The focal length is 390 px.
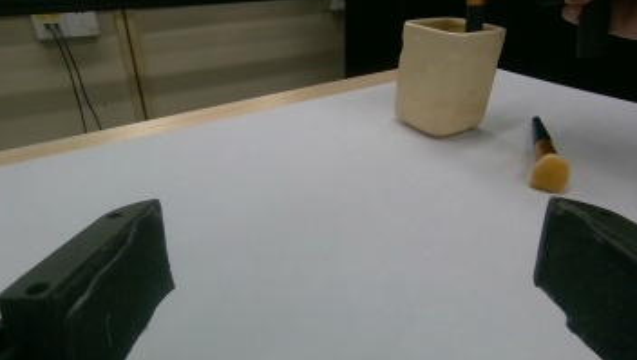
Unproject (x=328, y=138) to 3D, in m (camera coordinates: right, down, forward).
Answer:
(0.010, -0.044, 0.418)

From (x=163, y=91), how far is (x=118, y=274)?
61.11 inches

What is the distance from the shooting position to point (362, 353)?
19.7 cm

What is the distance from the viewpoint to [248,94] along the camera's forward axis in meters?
1.701

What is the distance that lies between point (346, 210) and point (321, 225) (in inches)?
1.10

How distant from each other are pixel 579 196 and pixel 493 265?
0.453 ft

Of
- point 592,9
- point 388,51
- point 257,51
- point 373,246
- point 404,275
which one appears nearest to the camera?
point 404,275

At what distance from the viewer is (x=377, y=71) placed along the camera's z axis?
1.474 metres

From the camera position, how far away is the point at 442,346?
20.3cm

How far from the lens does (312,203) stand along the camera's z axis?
0.312m

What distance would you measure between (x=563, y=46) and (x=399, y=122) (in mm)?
744

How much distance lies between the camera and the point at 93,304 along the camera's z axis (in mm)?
63

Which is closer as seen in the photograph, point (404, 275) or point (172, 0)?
point (404, 275)

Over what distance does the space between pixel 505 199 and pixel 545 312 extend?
119mm

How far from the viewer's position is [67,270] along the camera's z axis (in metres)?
0.061

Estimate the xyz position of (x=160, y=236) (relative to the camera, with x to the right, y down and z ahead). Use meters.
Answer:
(-0.036, 0.013, 0.088)

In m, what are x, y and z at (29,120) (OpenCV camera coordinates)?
(-0.921, -0.191, 1.232)

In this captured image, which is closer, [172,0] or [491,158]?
[491,158]

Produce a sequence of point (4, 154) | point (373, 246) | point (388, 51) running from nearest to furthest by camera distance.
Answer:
point (373, 246)
point (4, 154)
point (388, 51)

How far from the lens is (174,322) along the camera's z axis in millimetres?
210

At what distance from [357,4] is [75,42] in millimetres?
927

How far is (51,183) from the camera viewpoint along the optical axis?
12.81 inches

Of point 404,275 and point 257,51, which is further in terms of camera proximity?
point 257,51
